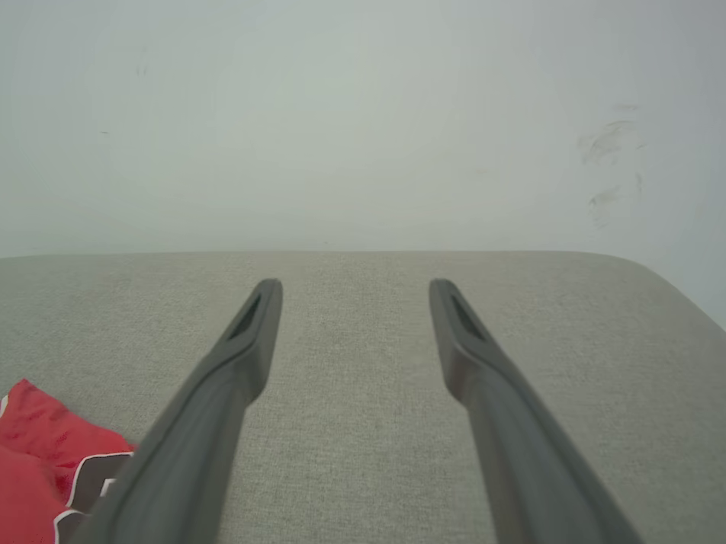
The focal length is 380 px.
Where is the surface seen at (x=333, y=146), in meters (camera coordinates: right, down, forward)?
(-0.049, -0.209, 0.615)

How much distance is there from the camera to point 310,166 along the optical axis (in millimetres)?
633

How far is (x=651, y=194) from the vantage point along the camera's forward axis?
0.611m

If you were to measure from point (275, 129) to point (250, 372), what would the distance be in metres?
0.599

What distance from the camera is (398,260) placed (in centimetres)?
49.6

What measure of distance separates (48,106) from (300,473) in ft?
2.516

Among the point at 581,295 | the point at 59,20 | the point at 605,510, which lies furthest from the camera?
the point at 59,20

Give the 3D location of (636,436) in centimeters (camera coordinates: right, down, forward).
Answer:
(19.3, 11.7, 26.2)

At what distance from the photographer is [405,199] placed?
648 mm

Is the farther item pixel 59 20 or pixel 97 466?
pixel 59 20

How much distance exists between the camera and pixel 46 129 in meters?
0.640

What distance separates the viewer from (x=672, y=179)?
59.7cm

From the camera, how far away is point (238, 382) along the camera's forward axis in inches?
3.01

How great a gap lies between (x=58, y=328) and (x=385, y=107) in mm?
522

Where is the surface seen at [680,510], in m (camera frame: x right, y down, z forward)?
(0.193, 0.145, 0.221)

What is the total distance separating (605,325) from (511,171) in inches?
12.99

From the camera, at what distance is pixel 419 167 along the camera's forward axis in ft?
2.036

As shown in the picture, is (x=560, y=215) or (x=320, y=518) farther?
(x=560, y=215)

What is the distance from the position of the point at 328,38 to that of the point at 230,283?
389 millimetres

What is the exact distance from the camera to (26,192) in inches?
27.84

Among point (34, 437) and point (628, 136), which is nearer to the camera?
point (34, 437)

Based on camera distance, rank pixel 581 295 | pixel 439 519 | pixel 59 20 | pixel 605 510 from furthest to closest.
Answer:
1. pixel 59 20
2. pixel 581 295
3. pixel 439 519
4. pixel 605 510

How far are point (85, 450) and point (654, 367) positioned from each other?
44.6 cm
